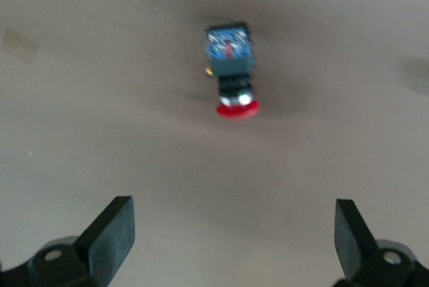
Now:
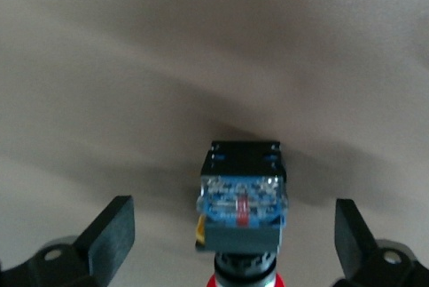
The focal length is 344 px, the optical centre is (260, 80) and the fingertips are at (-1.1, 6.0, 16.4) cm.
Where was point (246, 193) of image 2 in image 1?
[229, 39]
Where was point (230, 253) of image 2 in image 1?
[225, 77]
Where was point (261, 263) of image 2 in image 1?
[240, 80]
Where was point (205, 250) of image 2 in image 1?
[212, 76]
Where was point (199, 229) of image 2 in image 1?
[209, 67]
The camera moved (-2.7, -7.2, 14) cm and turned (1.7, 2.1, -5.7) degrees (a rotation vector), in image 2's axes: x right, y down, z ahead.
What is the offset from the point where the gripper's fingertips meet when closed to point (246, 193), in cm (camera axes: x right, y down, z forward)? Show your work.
Match in image 1: (229, 39)
Lens distortion: small
Without the rotation = (229, 39) rotated by (-1.7, -2.1, 5.7) degrees = (220, 46)
Disparity in y = 46 - 193 = -147 px
Pixels from centre = 46 - 80 = -34 px
Depth = (focal length · move down - pixels from centre · move ahead) / disparity = (344 · (-7.2) - (-34) · 14) / (-147) = (-2476.8 - (-476)) / (-147) = -2000.8 / (-147) = 13.6 cm
Right of the camera = (x - centre x) · depth / focal length = (246 - 260) · 13.6 / 344 = -0.6 cm
Down from the camera = (y - centre y) · depth / focal length = (193 - 80) · 13.6 / 344 = 4.5 cm
From the fingertips = (right, down, depth) - fingertips = (-0.6, 4.5, 13.6) - (-1.1, 6.0, 16.4) = (0.5, -1.5, -2.8) cm
Would closing now pinch that exact spot? no
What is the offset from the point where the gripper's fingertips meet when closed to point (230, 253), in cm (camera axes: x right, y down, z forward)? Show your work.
Match in image 1: (225, 77)
Lens distortion: small
Without the rotation = (225, 77) rotated by (-1.7, -2.1, 5.7) degrees = (212, 83)
Disparity in y = 83 - 253 = -170 px
Pixels from centre = 83 - 80 = 3 px
Depth = (focal length · move down - pixels from centre · move ahead) / disparity = (344 · (-7.2) - 3 · 14) / (-170) = (-2476.8 - 42) / (-170) = -2518.8 / (-170) = 14.8 cm
Right of the camera = (x - centre x) · depth / focal length = (230 - 260) · 14.8 / 344 = -1.3 cm
Down from the camera = (y - centre y) · depth / focal length = (253 - 80) · 14.8 / 344 = 7.4 cm
From the fingertips = (right, down, depth) - fingertips = (-1.3, 7.4, 14.8) - (-1.1, 6.0, 16.4) = (-0.2, 1.4, -1.6) cm
Would closing now pinch that exact spot? maybe
